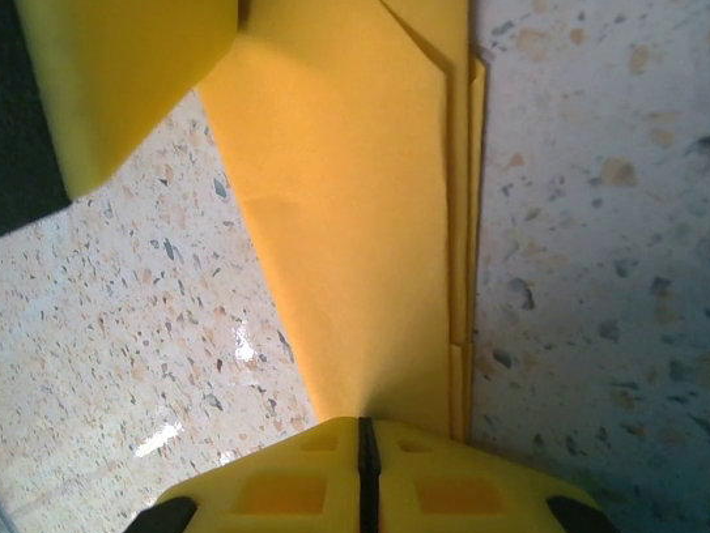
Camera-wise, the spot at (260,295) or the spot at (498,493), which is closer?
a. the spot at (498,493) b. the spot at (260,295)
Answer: a. the spot at (498,493)
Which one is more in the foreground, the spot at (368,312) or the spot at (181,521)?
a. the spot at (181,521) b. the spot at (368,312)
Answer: a. the spot at (181,521)
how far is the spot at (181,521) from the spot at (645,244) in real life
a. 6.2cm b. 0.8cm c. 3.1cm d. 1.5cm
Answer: a. 6.2cm
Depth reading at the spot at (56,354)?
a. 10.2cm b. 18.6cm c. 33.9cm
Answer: b. 18.6cm
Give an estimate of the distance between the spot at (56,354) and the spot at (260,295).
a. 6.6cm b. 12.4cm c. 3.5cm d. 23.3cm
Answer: b. 12.4cm
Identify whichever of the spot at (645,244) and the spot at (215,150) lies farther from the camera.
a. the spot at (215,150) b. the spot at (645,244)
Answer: a. the spot at (215,150)
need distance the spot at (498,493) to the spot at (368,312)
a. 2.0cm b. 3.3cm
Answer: b. 3.3cm
